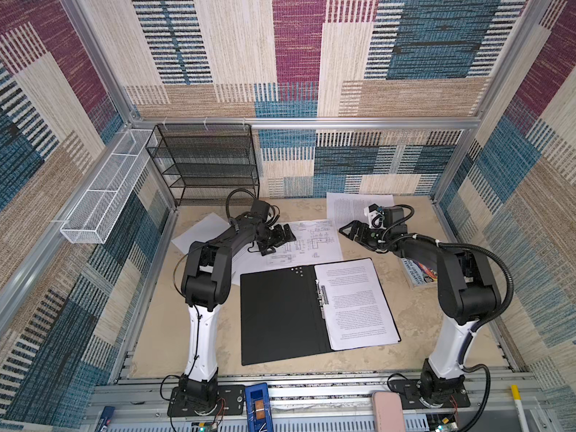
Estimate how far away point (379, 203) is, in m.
1.218
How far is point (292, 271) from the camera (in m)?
1.003
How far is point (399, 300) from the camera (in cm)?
93.3
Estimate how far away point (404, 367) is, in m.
0.804
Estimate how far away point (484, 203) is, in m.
0.968
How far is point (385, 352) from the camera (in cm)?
82.9
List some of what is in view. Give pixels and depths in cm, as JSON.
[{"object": "red folder black inside", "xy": [264, 324], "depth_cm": 87.5}, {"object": "text sheet", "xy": [357, 313], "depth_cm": 90.4}]
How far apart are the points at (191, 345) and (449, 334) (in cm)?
56.7
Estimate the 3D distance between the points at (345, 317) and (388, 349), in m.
0.154
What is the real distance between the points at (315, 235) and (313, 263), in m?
0.129
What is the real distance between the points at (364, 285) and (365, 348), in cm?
20.9
